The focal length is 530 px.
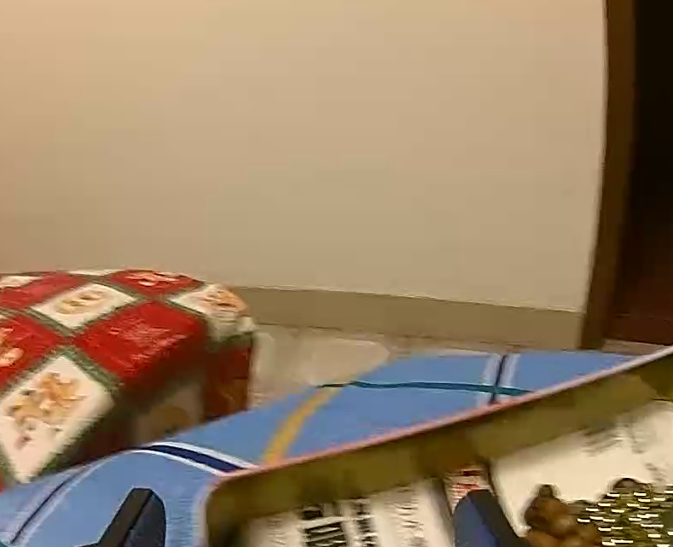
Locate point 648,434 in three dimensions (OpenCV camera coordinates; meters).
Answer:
(0.133, 0.062, 0.185)

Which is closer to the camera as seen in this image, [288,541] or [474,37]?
[288,541]

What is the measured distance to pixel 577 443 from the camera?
18.4 centimetres

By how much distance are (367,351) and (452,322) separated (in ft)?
0.765

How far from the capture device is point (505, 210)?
1153 mm

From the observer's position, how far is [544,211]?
44.42 inches

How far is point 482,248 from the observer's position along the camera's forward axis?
1.213 meters

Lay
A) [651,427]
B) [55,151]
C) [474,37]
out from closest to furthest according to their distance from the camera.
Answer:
1. [651,427]
2. [474,37]
3. [55,151]

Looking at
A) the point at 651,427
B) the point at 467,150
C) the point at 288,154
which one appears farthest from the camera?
the point at 288,154

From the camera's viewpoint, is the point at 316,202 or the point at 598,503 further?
the point at 316,202

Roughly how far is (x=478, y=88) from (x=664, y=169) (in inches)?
76.67

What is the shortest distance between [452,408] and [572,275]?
1.092 m

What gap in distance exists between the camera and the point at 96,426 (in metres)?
0.279

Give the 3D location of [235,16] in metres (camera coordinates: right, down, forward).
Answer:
(-0.216, -0.593, 1.082)

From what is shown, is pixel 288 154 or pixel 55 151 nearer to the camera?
pixel 288 154

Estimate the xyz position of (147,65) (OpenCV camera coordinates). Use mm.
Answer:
(-456, -535, 1180)

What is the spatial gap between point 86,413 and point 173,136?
110.3 cm

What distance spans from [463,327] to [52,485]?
1.220m

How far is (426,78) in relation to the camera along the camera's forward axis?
3.471 ft

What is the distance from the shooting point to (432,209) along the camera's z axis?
119.9cm

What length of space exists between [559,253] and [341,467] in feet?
3.744

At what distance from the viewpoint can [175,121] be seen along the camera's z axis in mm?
1240

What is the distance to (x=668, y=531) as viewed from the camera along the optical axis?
12.4cm
